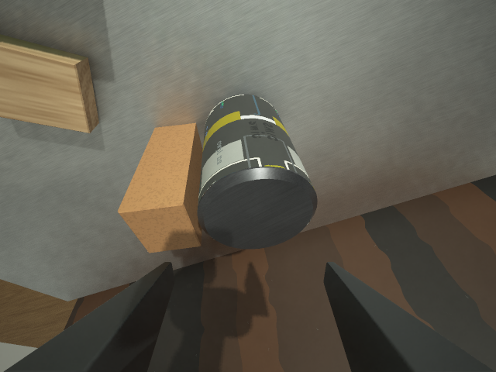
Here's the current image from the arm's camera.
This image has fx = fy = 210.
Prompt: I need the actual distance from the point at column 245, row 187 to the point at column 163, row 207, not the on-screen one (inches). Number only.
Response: 2.0

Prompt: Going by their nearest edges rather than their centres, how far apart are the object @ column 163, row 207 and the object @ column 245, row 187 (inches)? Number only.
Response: 0.2

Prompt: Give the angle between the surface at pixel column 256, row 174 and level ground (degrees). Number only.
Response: 45

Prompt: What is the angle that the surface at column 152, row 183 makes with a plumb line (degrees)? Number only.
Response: 0

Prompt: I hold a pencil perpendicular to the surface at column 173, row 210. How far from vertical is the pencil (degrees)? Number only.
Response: 1

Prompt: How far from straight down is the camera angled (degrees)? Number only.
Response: 43

